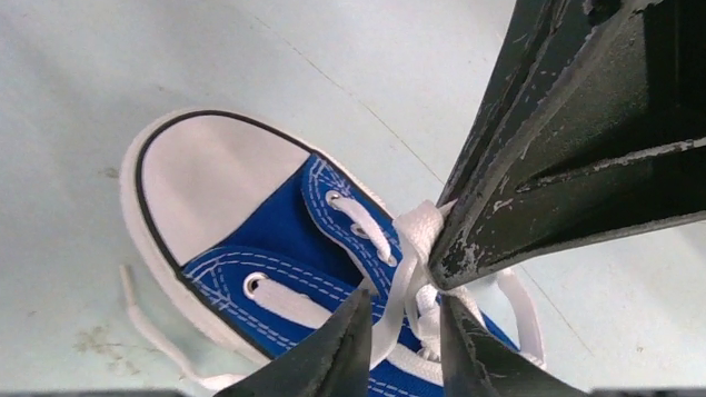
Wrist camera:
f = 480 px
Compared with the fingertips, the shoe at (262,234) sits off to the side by 5.2 centimetres to the left.
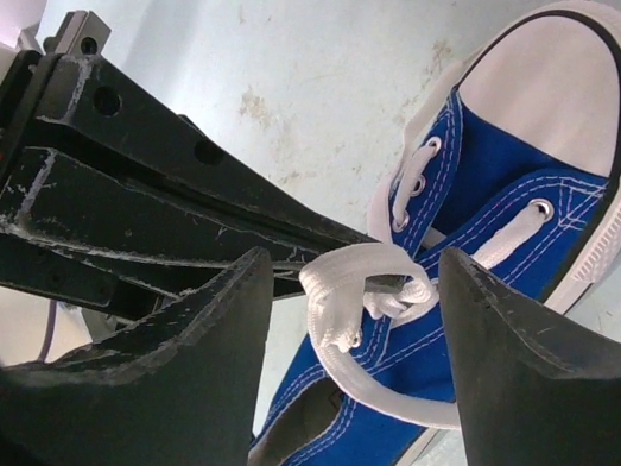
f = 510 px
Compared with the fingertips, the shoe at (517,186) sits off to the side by 6.0 centimetres to the right.
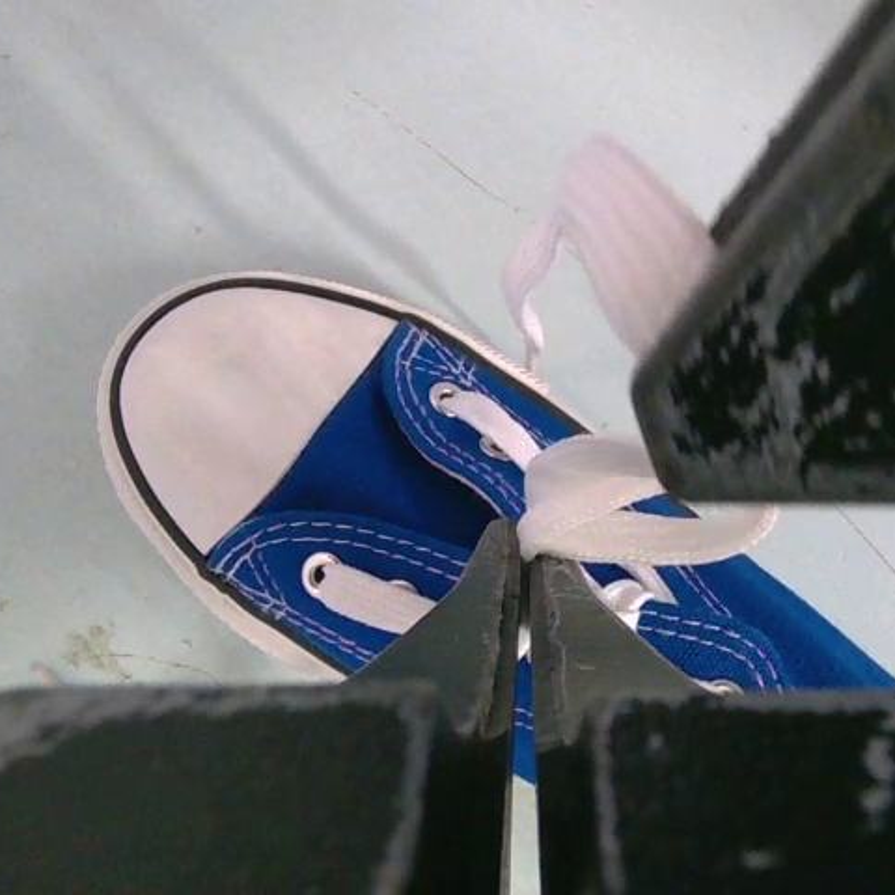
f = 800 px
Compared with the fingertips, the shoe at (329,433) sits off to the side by 4.4 centimetres to the left.
